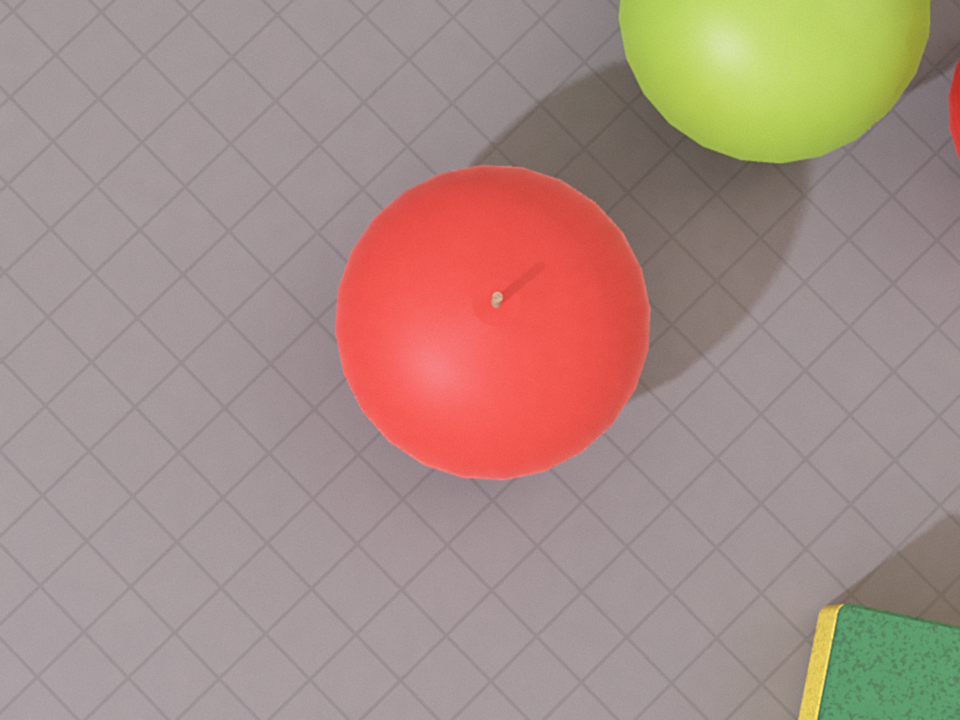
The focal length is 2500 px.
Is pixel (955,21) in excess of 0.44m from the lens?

yes

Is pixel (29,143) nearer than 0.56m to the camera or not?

no

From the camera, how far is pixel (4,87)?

It's roughly 0.705m from the lens.

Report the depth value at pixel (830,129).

About 0.652m from the camera.

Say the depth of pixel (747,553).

Roughly 0.694m from the viewpoint.

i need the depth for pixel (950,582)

Looks like 0.694m.

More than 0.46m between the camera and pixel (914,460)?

yes

